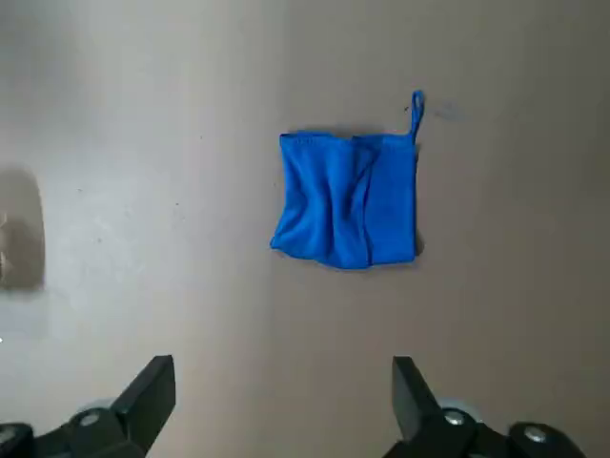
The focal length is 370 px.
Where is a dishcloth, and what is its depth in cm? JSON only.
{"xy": [347, 197], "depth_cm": 40.0}
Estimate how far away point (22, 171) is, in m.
0.426
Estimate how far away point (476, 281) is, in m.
0.435
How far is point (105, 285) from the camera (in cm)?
45.6
